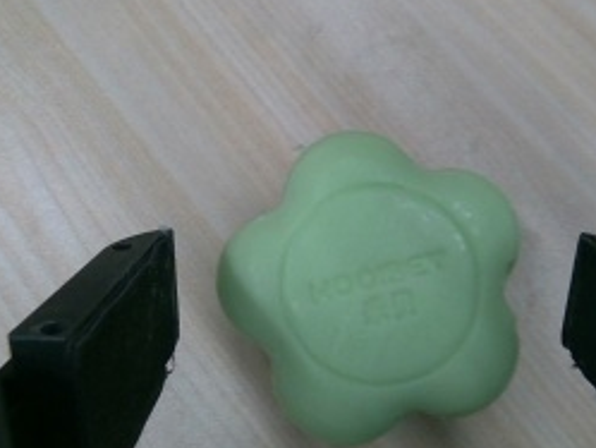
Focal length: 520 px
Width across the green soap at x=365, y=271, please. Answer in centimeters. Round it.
6 cm
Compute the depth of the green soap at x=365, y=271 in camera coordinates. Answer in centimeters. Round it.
10 cm
